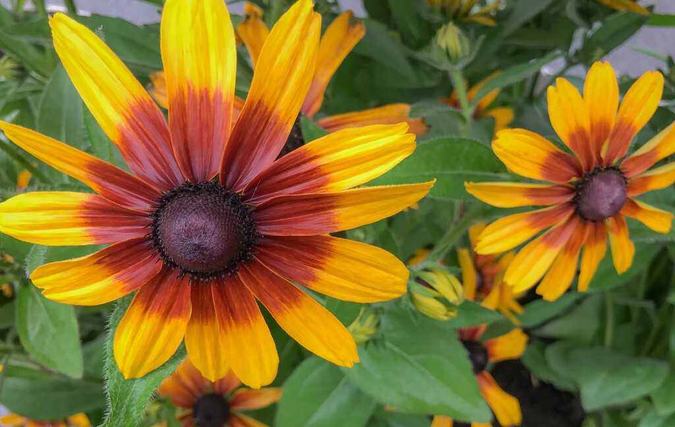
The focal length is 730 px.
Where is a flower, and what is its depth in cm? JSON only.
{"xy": [488, 277], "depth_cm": 28.3}
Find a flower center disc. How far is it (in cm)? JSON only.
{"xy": [202, 230], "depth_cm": 15.7}
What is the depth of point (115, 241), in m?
0.160
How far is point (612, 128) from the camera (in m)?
0.191
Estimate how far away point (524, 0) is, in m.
0.255
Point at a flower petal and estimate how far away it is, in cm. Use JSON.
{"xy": [334, 210], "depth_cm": 15.3}
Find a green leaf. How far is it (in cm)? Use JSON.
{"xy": [420, 368], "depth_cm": 22.3}
